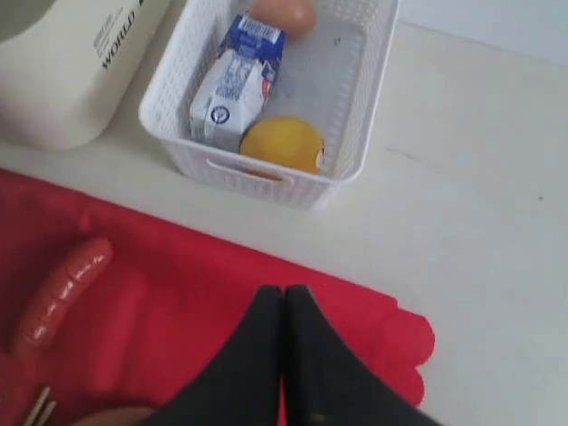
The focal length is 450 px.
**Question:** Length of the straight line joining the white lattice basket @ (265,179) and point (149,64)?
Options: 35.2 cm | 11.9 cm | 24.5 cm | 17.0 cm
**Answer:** 17.0 cm

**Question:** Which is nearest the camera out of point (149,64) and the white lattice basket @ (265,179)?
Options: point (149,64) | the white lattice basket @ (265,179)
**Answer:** the white lattice basket @ (265,179)

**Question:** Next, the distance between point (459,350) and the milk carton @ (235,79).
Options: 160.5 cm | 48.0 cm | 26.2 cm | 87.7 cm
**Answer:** 26.2 cm

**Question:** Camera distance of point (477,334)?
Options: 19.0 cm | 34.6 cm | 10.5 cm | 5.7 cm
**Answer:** 34.6 cm

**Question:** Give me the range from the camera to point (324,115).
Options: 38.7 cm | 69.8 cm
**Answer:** 38.7 cm

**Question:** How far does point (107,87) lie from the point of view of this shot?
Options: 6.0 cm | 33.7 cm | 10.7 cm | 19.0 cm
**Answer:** 33.7 cm

